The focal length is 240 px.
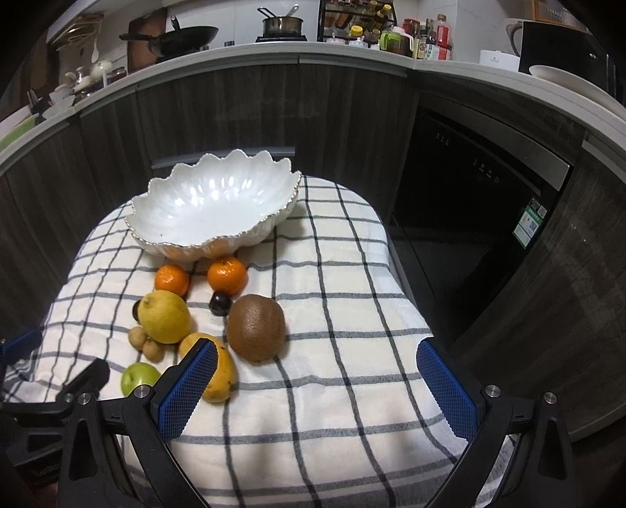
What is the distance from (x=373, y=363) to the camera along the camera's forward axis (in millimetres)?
227

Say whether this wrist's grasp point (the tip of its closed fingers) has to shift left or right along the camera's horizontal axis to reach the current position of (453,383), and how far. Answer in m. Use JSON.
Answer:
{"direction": "right", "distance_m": 0.048}

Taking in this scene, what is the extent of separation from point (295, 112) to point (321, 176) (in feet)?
0.875

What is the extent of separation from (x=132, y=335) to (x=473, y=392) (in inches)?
11.56

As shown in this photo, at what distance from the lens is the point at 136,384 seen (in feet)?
0.487

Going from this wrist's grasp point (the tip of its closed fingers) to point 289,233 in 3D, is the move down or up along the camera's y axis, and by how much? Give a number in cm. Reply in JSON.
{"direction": "up", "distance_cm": 8.9}

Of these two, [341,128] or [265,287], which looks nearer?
[265,287]

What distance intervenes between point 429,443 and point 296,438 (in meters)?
0.124

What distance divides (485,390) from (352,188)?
0.931 m

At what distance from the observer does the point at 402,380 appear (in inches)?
8.42

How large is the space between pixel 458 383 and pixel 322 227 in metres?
0.328

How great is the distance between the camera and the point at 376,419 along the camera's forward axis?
18.6 cm

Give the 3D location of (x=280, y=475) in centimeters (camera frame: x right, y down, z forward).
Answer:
(-3.1, 17.4, 14.6)

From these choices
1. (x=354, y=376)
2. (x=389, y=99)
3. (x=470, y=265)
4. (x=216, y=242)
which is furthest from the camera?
(x=389, y=99)

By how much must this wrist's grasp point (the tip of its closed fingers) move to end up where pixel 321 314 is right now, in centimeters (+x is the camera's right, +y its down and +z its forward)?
(0.4, 1.4, 13.8)

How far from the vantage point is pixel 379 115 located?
691 millimetres

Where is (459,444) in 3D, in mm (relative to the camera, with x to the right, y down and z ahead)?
(140, 173, 159)

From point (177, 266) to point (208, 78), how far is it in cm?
70.7

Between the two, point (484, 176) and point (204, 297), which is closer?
point (204, 297)

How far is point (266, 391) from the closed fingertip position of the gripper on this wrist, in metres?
0.117

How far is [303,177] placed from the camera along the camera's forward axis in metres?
0.494

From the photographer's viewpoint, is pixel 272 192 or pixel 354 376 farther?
pixel 272 192

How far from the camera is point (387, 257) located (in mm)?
344

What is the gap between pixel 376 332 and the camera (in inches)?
9.98

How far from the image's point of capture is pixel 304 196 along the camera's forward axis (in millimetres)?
438

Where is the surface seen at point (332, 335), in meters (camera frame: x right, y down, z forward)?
(0.017, 0.070, 0.249)

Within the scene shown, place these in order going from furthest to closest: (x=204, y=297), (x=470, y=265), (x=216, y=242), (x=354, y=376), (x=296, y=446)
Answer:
(x=470, y=265), (x=204, y=297), (x=216, y=242), (x=354, y=376), (x=296, y=446)
